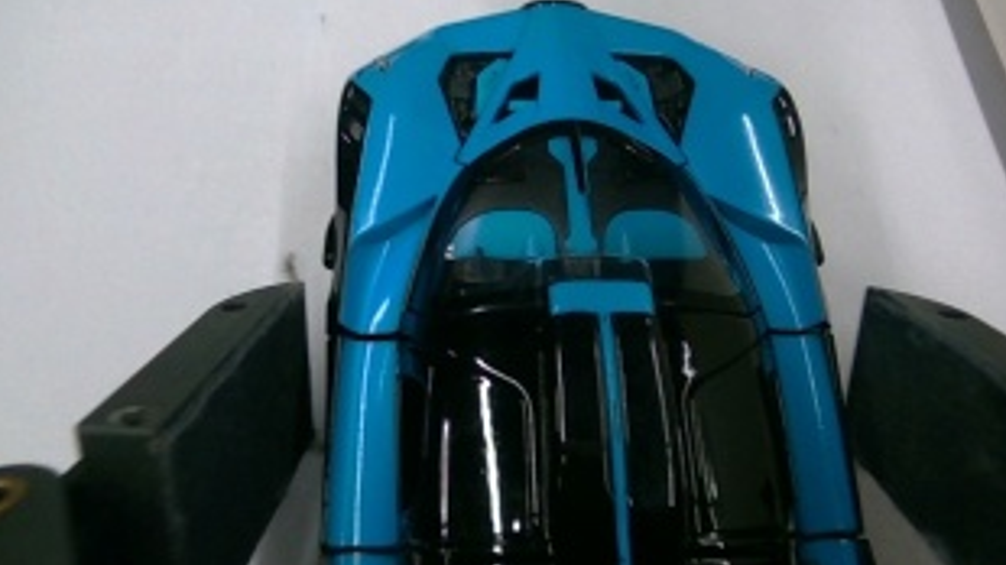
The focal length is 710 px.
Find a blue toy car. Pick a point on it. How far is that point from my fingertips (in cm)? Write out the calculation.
Where the fingertips would meet: pixel (564, 310), depth ≈ 11.2 cm
Blue toy car: pixel (592, 498), depth ≈ 6.5 cm
Ahead = object depth - fingertip depth = 6.5 - 11.2 = -4.7 cm
Right of the fingertips ≈ -0.1 cm
Down from the fingertips ≈ 1.4 cm
Total distance = √(ahead² + right² + down²) = √((-4.7)² + (-0.1)² + 1.4²) = 4.9 cm
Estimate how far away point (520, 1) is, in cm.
13.9
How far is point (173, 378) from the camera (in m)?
0.064
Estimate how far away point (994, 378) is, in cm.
6.6
